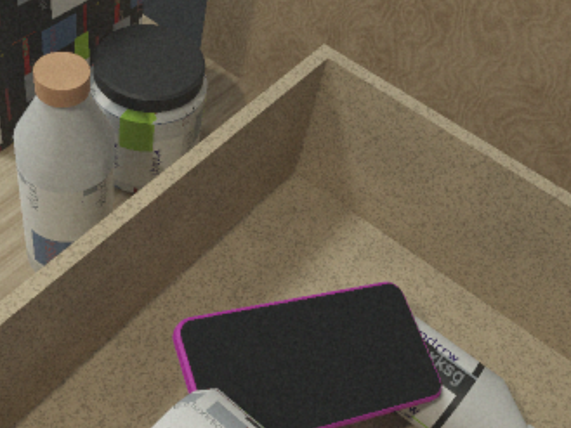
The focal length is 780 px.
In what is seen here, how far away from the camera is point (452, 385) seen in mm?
469

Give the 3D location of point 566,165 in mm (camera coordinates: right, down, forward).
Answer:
(286, -50, 839)

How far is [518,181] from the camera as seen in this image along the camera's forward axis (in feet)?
1.634

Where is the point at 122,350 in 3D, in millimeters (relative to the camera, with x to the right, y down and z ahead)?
(-106, 89, 497)

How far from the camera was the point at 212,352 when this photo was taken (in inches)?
15.96

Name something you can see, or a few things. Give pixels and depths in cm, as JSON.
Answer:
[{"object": "jar", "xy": [148, 99], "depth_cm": 50.5}, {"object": "phone", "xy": [311, 359], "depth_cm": 43.1}]

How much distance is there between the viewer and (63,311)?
1.366 feet

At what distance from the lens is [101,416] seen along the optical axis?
46.8cm

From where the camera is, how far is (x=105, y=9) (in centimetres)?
58.0

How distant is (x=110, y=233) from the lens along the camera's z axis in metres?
0.410

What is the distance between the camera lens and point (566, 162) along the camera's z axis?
83.6 cm
